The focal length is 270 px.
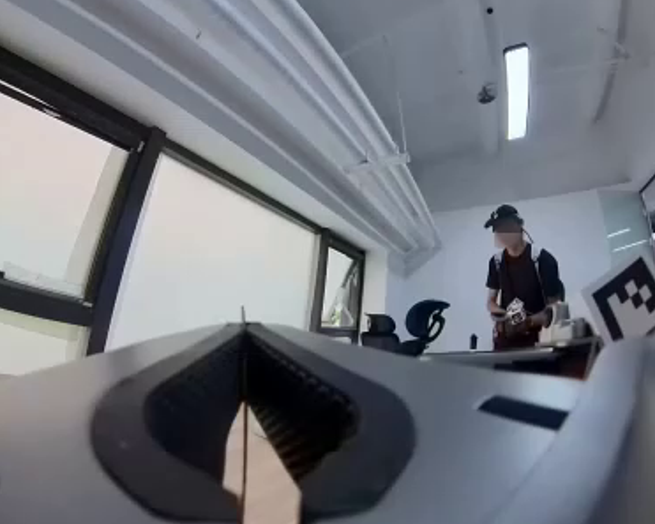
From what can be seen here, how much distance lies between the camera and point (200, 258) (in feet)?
4.061

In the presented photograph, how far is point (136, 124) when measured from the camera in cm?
82.9

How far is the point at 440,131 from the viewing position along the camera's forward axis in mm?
2719

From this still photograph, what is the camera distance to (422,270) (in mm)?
3345

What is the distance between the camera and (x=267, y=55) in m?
0.762

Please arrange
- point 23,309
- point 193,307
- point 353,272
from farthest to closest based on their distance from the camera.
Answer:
point 353,272 > point 193,307 > point 23,309

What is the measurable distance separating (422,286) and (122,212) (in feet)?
10.457

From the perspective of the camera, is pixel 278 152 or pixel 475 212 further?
pixel 475 212

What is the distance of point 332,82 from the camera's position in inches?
36.03

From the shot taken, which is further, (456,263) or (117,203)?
(456,263)

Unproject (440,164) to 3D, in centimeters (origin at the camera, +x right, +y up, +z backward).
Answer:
(154.7, 120.1, -345.8)

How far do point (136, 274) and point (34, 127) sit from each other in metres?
0.744

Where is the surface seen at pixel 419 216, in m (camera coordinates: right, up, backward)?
(0.792, 0.366, -2.334)

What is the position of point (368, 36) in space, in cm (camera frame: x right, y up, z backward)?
(40.1, 153.1, -151.4)

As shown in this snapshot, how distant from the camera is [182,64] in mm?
734

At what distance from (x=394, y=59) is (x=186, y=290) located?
217.6 centimetres

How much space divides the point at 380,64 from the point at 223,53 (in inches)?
60.77

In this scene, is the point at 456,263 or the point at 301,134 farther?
the point at 456,263

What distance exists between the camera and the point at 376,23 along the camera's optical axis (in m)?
1.416

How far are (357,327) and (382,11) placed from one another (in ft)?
8.503

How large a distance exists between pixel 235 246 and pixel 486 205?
3.066 metres

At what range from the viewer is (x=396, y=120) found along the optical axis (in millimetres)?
2509

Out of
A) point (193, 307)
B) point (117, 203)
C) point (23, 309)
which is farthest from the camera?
point (193, 307)
